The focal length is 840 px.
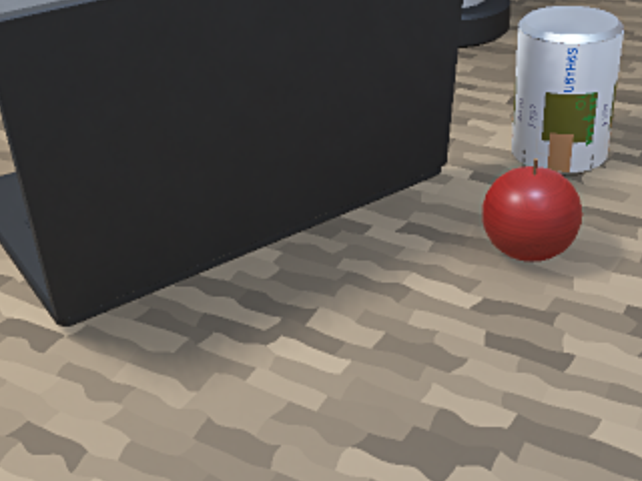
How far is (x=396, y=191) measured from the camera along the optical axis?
0.619m

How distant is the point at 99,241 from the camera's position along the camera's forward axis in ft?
1.606

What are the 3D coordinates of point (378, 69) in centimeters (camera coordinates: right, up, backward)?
(3.7, 11.2, -54.4)

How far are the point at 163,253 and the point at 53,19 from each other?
165mm

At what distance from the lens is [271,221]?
22.08 inches

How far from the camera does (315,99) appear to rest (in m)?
0.527

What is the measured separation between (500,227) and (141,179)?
21.6 centimetres

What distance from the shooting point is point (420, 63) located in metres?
0.563

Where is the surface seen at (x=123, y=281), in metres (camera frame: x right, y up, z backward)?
(-0.119, -0.025, -0.515)

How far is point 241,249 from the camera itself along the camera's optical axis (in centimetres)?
55.9

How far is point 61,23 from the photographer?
0.409 m

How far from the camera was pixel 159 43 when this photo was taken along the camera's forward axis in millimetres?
445

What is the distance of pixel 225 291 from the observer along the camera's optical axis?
20.95 inches

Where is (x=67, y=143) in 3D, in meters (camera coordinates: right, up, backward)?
(-0.132, 0.051, -0.445)
